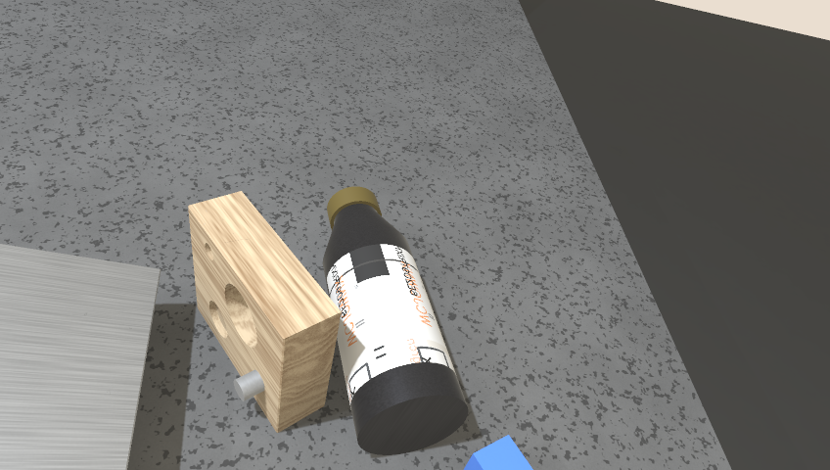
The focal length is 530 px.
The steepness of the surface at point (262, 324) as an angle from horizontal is 90 deg.
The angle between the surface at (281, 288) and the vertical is 90 deg.
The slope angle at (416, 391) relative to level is 8 deg.
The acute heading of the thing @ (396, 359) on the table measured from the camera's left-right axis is 75 deg.
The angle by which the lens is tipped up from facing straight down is 50 deg.
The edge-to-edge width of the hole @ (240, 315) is 28 millimetres.
